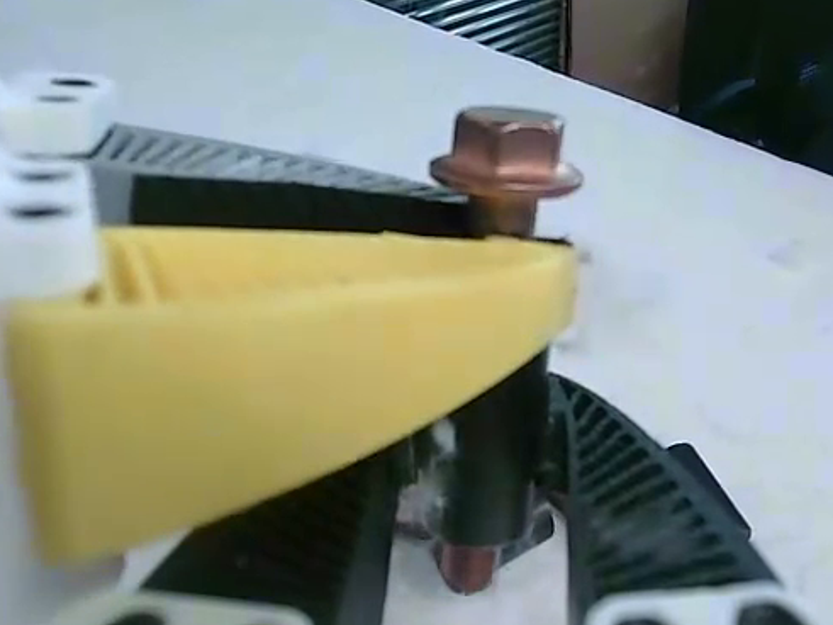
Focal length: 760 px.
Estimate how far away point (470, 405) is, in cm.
11.8
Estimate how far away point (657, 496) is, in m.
0.097
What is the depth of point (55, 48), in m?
0.528
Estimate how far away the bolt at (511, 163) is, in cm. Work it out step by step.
True size ≈ 1.8 cm
Edge pixels: (460, 111), (546, 198)
Size in the image = √((546 − 460)² + (198 − 111)²) = 122 px
Depth = focal length × true size / size in the image = 760 × 1.8 / 122 = 11.2 cm
